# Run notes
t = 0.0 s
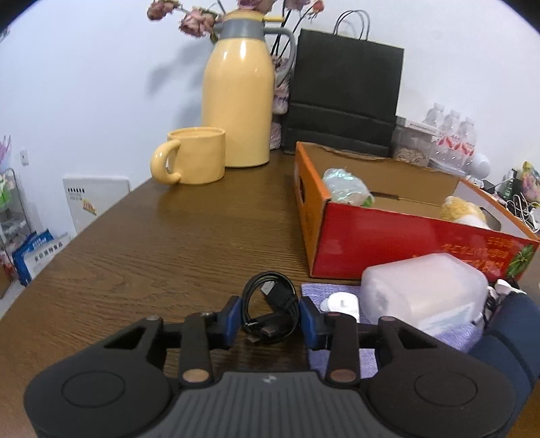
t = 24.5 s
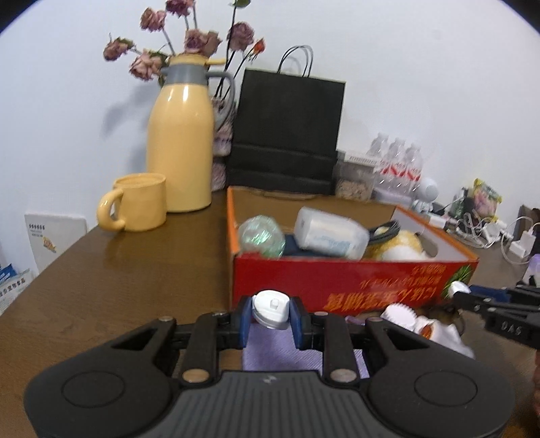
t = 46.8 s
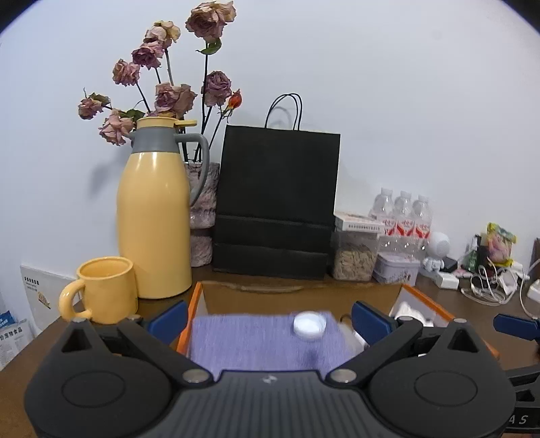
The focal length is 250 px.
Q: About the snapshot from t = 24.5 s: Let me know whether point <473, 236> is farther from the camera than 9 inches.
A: Yes
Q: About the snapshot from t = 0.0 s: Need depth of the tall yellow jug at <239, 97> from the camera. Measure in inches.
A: 14.9 inches
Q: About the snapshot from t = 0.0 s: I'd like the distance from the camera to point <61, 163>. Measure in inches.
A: 30.7 inches
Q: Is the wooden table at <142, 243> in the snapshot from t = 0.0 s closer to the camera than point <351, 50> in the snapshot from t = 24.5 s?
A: Yes
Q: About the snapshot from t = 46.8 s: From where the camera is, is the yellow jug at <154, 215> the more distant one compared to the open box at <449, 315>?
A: Yes
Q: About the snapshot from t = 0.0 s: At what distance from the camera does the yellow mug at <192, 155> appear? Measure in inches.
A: 13.4 inches
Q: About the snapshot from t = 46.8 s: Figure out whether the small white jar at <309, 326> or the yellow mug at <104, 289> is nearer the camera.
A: The small white jar
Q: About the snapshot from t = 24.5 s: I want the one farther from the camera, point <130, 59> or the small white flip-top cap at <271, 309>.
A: Point <130, 59>
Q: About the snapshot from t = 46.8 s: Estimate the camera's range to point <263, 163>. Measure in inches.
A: 20.3 inches
